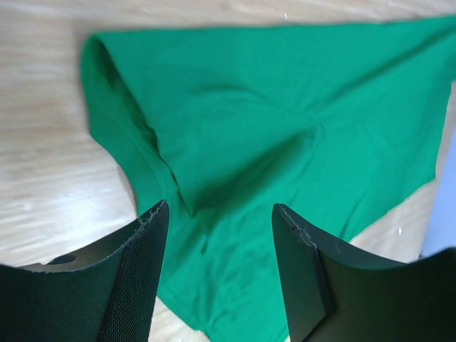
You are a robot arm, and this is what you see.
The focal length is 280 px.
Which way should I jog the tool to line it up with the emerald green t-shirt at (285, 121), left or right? Right.
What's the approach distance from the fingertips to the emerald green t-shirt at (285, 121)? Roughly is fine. 14 cm.
